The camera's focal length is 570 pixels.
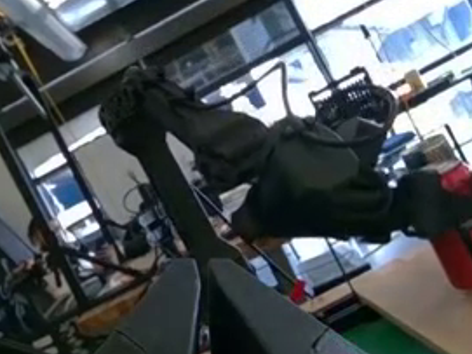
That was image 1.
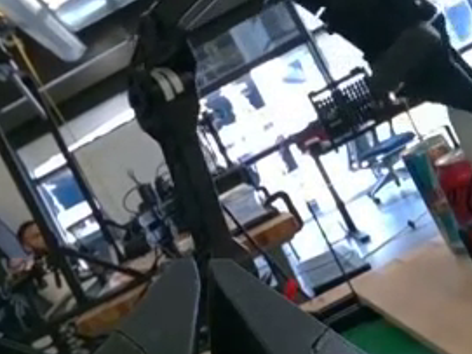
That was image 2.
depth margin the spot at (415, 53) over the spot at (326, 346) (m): 0.39
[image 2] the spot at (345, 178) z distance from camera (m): 4.10
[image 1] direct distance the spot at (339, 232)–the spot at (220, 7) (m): 4.06
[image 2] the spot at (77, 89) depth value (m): 4.34
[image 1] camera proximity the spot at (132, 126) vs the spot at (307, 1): spot at (132, 126)
